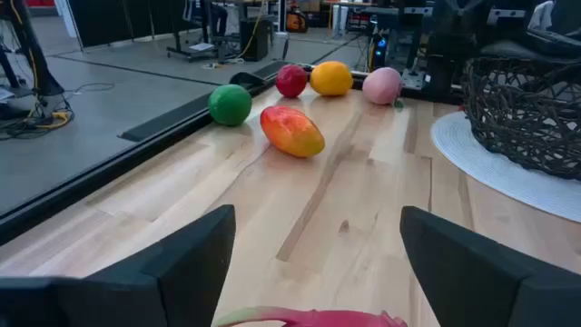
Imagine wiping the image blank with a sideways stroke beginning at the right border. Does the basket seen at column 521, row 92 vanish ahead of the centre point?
Yes
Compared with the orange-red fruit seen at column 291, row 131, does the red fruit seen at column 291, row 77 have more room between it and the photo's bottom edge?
Yes
